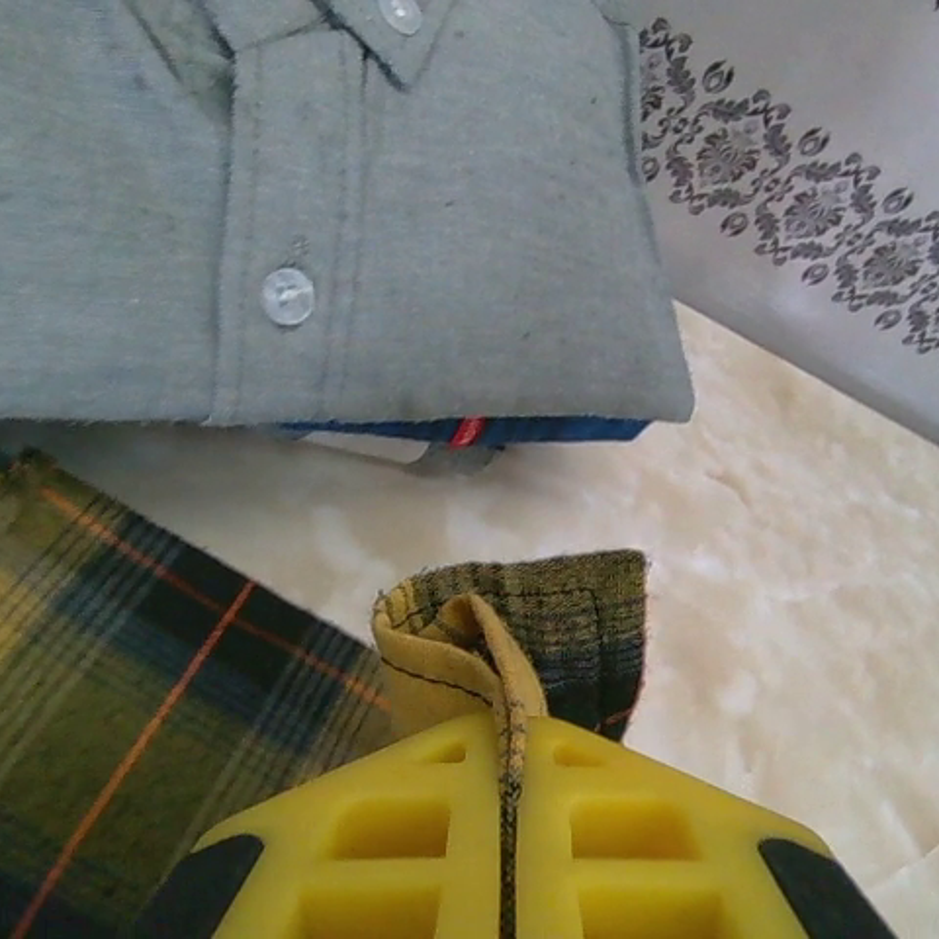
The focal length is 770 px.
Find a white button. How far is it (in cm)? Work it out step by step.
Location: (288, 294)
Edges: (288, 268), (288, 325)
Span in the image = 325 - 268 = 57 px
True span: about 1.2 cm
Depth = focal length * true span / span in the image = 770 * 1.2 / 57 = 16.2 cm
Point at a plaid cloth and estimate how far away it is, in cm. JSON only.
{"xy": [100, 693], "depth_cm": 19.4}
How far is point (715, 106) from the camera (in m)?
0.36
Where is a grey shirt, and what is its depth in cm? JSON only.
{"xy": [135, 184], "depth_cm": 14.7}
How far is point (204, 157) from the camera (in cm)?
15.3
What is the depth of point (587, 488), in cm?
32.5
